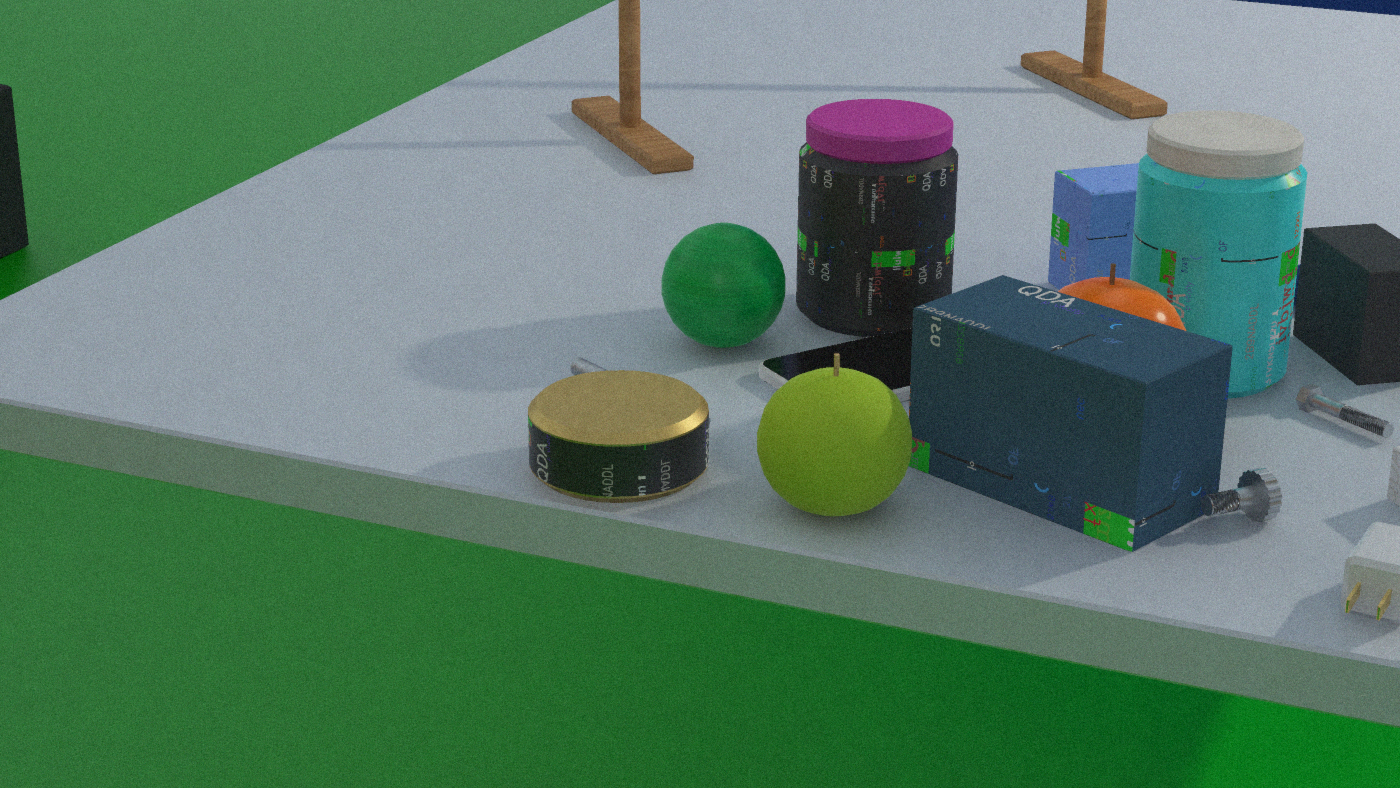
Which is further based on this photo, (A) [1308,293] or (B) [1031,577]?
(A) [1308,293]

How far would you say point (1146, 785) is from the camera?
6.552 ft

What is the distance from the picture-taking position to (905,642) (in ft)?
7.317

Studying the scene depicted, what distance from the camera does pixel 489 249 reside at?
1.412m

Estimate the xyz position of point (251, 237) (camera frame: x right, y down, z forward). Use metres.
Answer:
(-0.273, -0.095, 1.431)

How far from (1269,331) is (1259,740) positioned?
96.4cm

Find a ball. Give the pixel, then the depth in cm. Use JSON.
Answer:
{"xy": [723, 285], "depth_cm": 122.2}

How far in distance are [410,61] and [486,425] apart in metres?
3.186

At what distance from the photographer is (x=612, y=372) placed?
3.724ft

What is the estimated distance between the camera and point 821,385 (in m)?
1.045

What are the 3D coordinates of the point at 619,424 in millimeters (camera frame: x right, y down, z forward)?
(-37, 14, 1076)

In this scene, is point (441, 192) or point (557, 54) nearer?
point (441, 192)

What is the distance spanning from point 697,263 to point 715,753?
0.900 m

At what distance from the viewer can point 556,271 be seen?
54.15 inches

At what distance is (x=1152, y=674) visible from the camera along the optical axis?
988mm

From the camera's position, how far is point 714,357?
49.19 inches

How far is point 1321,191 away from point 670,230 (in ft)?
1.413

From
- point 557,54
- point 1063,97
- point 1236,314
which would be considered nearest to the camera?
point 1236,314
